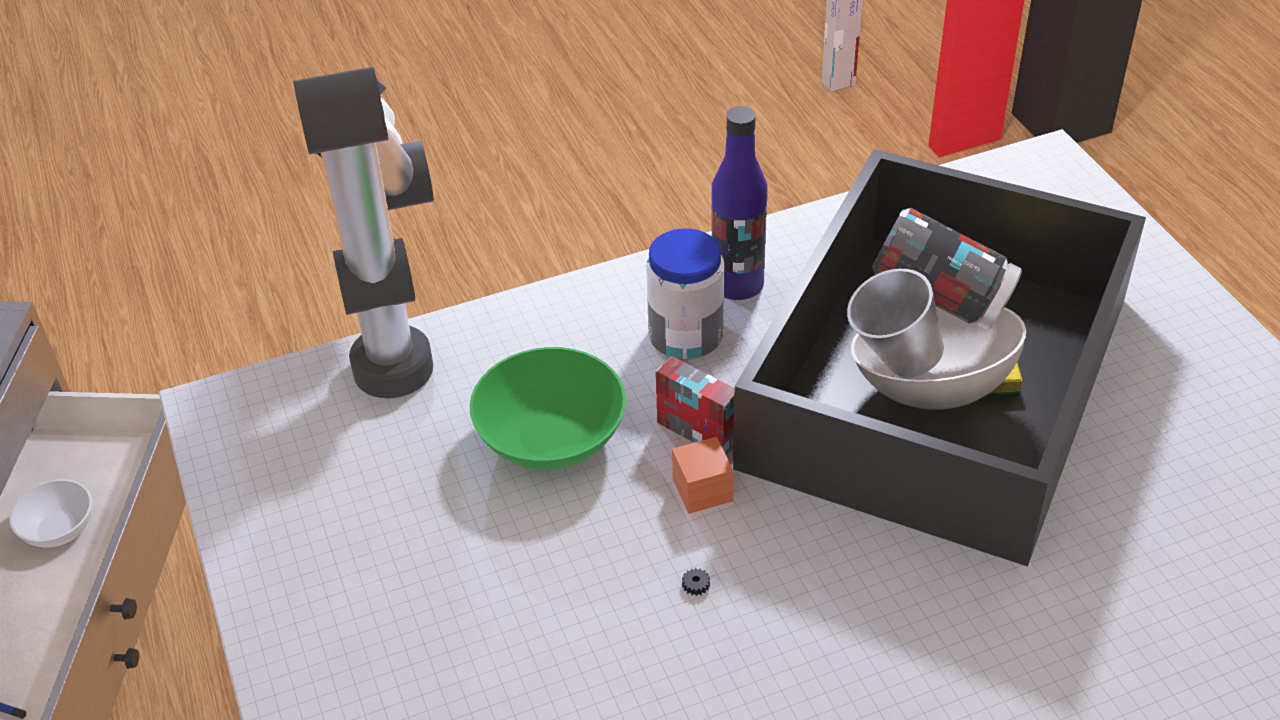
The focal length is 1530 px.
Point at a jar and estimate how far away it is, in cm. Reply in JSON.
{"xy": [685, 293], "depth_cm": 157.1}
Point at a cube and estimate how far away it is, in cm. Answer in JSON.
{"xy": [702, 475], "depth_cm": 146.8}
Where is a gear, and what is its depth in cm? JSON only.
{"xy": [696, 581], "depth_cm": 143.7}
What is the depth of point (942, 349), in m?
1.510
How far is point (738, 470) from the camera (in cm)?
153.1
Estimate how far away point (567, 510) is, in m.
1.503
